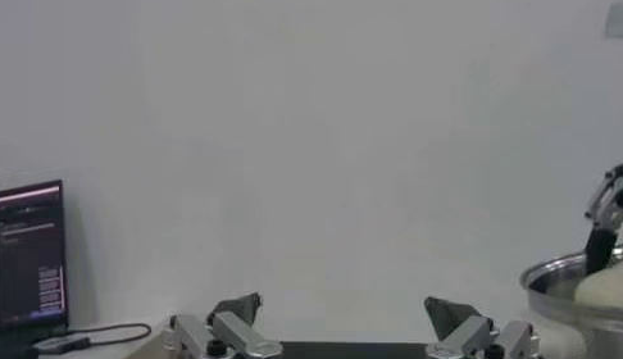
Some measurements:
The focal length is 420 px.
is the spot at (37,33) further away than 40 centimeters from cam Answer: yes
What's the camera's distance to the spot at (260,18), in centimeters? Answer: 73 centimeters
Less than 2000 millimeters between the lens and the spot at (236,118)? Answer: yes
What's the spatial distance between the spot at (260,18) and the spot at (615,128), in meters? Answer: 0.61 meters
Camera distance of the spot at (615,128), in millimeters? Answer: 648 millimeters
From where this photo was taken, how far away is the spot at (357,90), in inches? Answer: 28 inches
